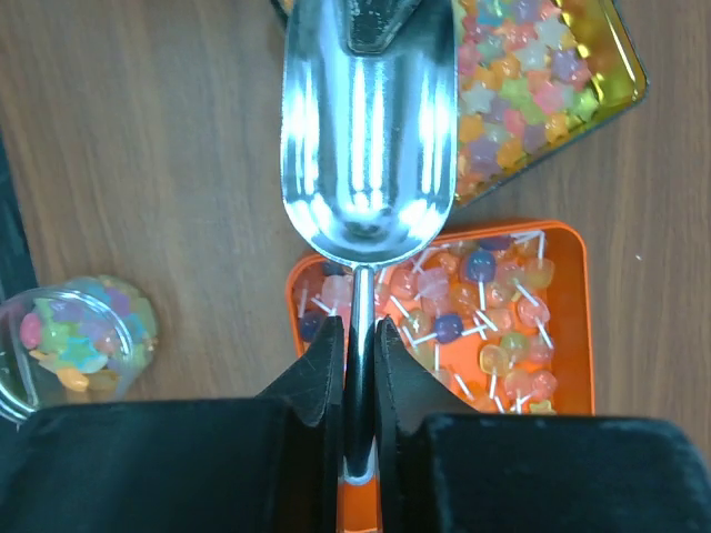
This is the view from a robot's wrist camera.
- Who's closer to the camera, the gold tin at (629, 78) or the metal scoop at (367, 122)? Reply in plain English.
- Of the metal scoop at (367, 122) and the gold tin at (629, 78), the one nearer the lens is the metal scoop.
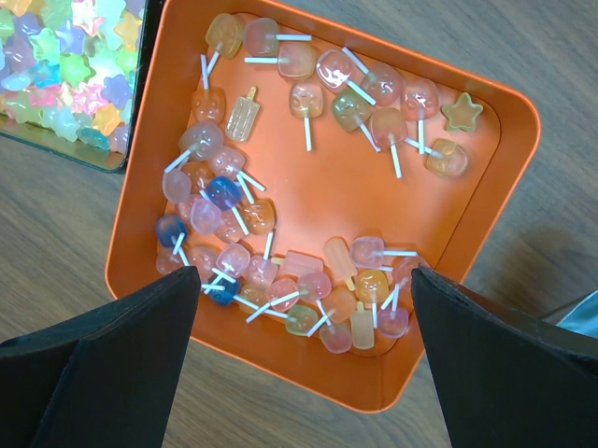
- Who's closer to the camera, the orange square tray at (467, 234) or the spot at (185, 203)? Reply in plain English.
- Of the spot at (185, 203) and the orange square tray at (467, 234), the one nearer the lens is the orange square tray at (467, 234).
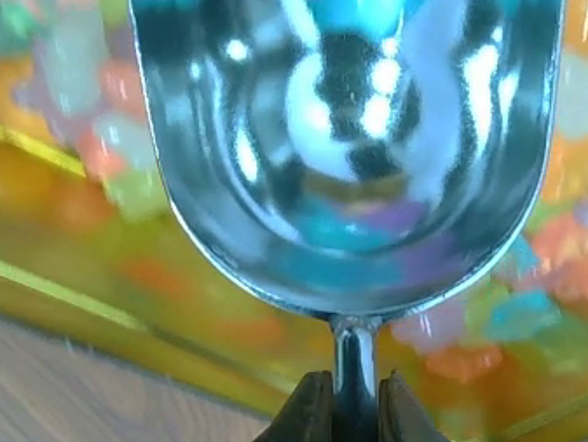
- Who's closer to the camera, the metal scoop at (342, 96) or the spot at (166, 212)? Reply in plain English.
- Of the spot at (166, 212) and the metal scoop at (342, 96), the one nearer the lens is the metal scoop at (342, 96).
